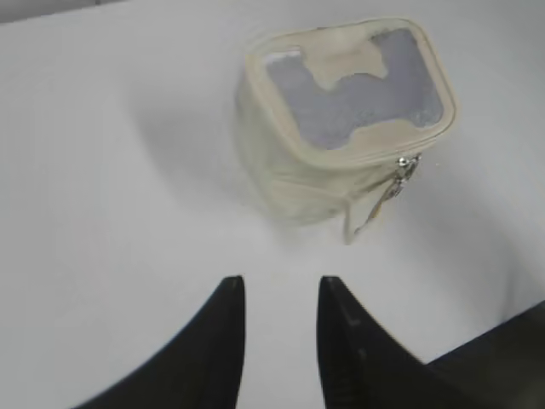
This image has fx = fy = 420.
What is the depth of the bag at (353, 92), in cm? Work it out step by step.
True size ≈ 21.2 cm
Edges: (260, 188), (418, 27)
Apparent size = √((418 - 260)² + (188 - 27)²) = 226 px
Depth = focal length · true size / apparent size = 420 · 21.2 / 226 = 39.4 cm
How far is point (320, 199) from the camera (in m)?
0.377
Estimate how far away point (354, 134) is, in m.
0.348
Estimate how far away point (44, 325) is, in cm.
37.5
